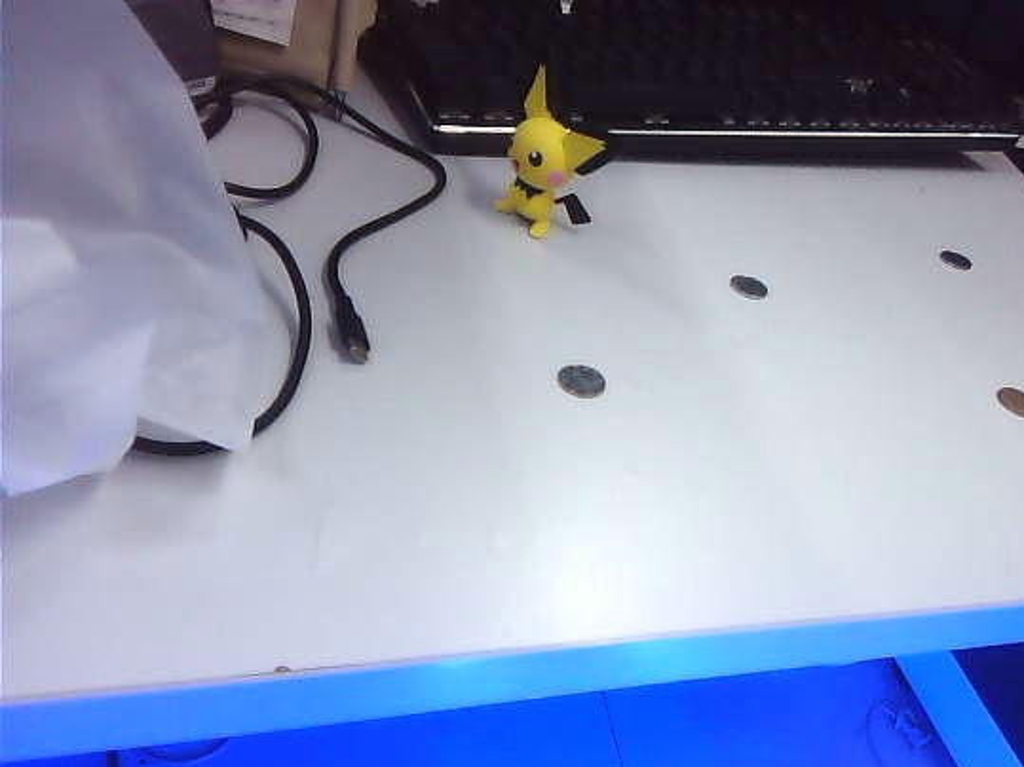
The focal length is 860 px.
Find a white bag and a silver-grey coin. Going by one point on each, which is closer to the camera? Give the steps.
White bag: pixel (95, 249), depth ≈ 27.8 cm
Silver-grey coin: pixel (584, 380), depth ≈ 33.4 cm
Comparison: 27.8 < 33.4
Closer: white bag
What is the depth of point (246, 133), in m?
0.404
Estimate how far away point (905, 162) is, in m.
0.591
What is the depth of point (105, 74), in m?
0.299
